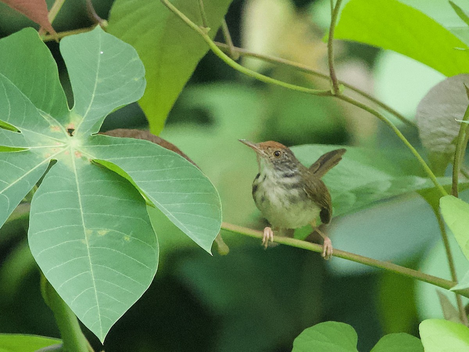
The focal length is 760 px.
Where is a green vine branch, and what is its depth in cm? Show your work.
Position in the image: (345, 256)
Edges: (221, 224), (454, 284)
Apparent size = √((454 − 221)² + (284 − 224)²) = 241 px
Actual size ≈ 14.5 cm
Depth = focal length × actual size ÷ apparent size = 760 × 14.5 ÷ 241 = 45.7 cm
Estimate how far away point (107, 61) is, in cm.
45.5
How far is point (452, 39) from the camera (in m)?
0.546
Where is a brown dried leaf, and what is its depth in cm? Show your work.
Position in the image: (147, 137)
Edges: (100, 133), (199, 167)
Apparent size = √((199 − 100)² + (167 − 133)²) = 105 px
Actual size ≈ 6.6 cm
Depth = focal length × actual size ÷ apparent size = 760 × 6.6 ÷ 105 = 47.8 cm
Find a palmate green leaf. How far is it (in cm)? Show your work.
Position in the image: (93, 241)
Edges: (66, 155), (117, 320)
Apparent size = √((117 − 66)² + (320 − 155)²) = 173 px
Actual size ≈ 9.1 cm
Depth = focal length × actual size ÷ apparent size = 760 × 9.1 ÷ 173 = 40.0 cm
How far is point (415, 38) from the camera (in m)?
0.567
